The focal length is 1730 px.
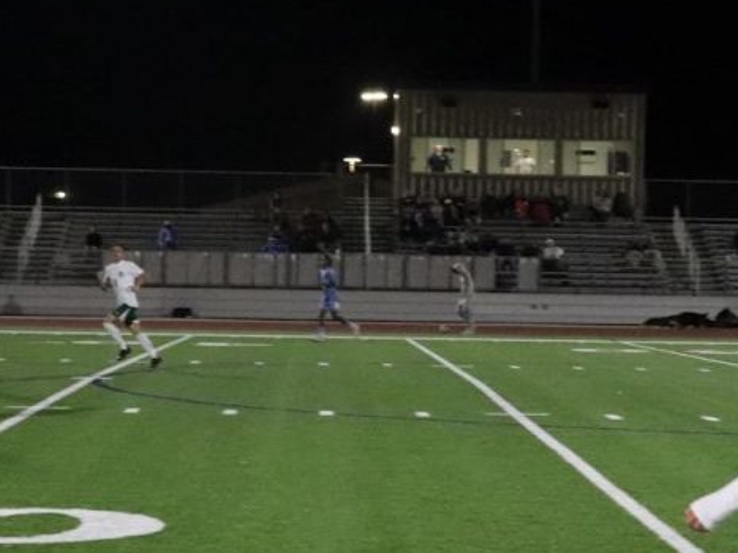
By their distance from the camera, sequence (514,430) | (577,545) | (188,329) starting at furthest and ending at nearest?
1. (188,329)
2. (514,430)
3. (577,545)

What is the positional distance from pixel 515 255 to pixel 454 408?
2929cm

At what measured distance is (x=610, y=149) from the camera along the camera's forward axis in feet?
182

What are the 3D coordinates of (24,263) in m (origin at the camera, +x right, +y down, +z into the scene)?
(-9.13, -0.33, 46.42)

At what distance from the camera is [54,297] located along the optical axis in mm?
44892

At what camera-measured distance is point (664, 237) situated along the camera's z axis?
5001 cm

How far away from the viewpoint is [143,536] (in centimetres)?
959

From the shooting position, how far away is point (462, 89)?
55395mm

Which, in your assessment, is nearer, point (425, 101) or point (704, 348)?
point (704, 348)

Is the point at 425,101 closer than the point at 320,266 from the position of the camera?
No

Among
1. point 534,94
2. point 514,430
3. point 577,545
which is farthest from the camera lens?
point 534,94

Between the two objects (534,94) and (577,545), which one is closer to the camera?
(577,545)

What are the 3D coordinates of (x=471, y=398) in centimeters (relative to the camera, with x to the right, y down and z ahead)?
(117, 140, 1962)

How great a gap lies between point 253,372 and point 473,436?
30.1ft

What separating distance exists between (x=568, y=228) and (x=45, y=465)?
3929 centimetres

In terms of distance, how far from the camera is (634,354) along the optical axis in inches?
1186

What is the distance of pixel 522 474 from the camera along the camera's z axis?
12.6m

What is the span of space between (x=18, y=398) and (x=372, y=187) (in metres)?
36.8

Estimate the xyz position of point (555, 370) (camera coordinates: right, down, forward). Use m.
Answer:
(2.73, 1.37, 25.17)

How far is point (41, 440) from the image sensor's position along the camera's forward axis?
47.7ft

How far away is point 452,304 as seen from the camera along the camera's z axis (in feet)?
149

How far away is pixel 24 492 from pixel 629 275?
3781 centimetres

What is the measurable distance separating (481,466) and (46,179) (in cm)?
3865
